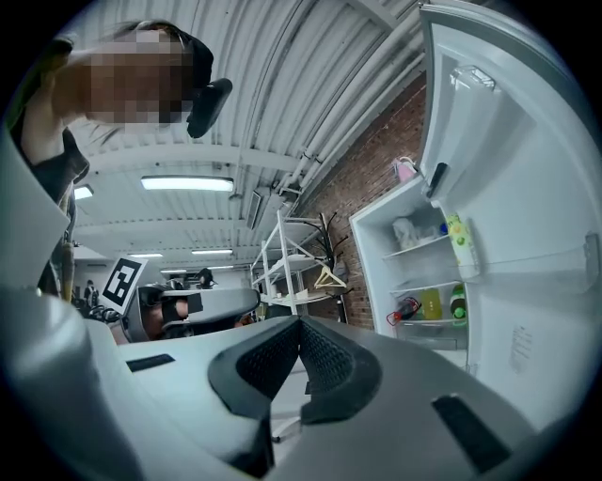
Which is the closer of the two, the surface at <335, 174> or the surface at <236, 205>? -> The surface at <335, 174>.
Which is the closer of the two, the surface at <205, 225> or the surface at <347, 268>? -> The surface at <347, 268>.
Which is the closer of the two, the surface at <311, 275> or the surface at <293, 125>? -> The surface at <293, 125>.
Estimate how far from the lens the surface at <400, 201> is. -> 0.57m.
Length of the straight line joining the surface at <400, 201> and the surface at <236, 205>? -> 2.89m.
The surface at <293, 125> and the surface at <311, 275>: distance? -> 2.13m.
